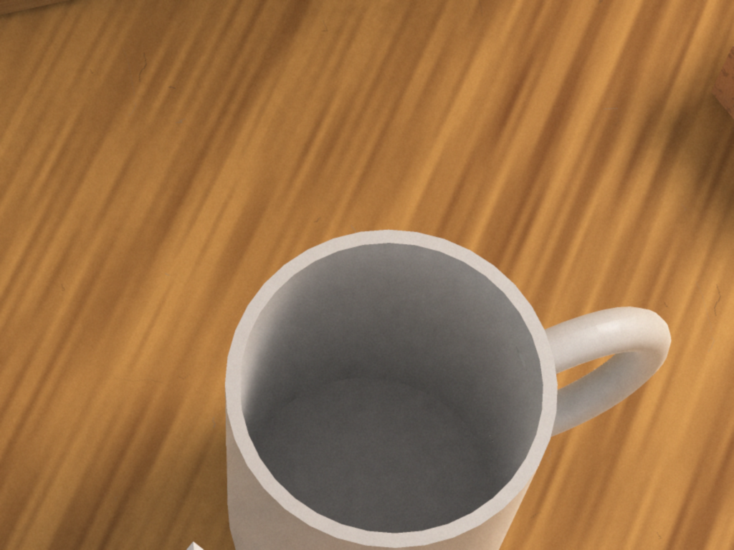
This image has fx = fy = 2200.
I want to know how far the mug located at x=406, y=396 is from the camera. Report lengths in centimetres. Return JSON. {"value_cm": 55.4}
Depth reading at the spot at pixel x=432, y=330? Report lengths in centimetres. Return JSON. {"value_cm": 51.3}
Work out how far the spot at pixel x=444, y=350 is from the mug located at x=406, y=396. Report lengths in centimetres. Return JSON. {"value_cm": 3.7}
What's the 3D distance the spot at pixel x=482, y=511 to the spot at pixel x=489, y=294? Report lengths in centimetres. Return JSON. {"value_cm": 5.0}
